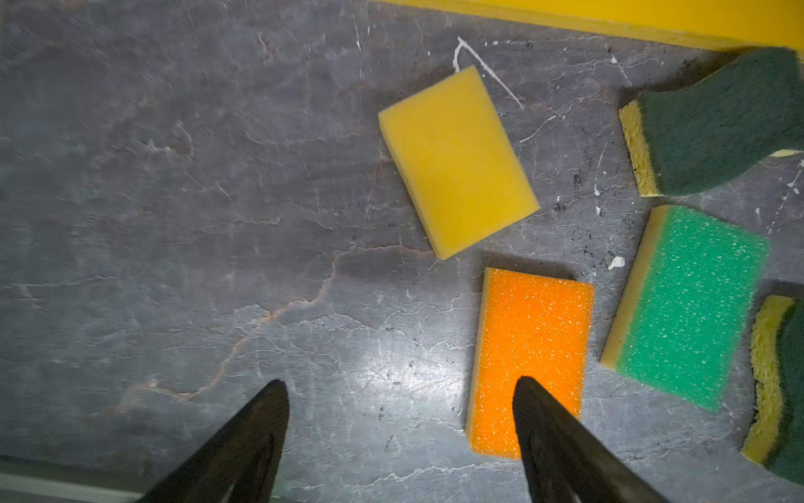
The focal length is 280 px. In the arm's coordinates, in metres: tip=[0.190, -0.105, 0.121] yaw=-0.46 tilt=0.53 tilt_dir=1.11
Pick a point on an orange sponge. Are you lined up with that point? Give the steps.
Orange sponge: pixel (530, 348)
Where the gripper would land: (398, 324)
Offset right in the image ~ 0.087 m
Offset up in the image ~ -0.011 m
Image right, in the arm's axes = (cos(yaw), sin(yaw)) = (cos(-0.46), sin(-0.46)) = (0.896, -0.444)
Image up, in the arm's axes = (-sin(yaw), cos(yaw)) = (0.444, 0.896)
Move = offset right * image right + offset up * image up = 0.087 * (0.896, -0.444) + (-0.011) * (0.444, 0.896) = (0.073, -0.048) m
New position = tip + move = (0.190, -0.105) + (0.073, -0.048) = (0.263, -0.153) m
Length of the move = sqrt(0.073**2 + (-0.048)**2) = 0.087 m
Lined up (within 0.02 m)? 0.087 >= 0.02, so no
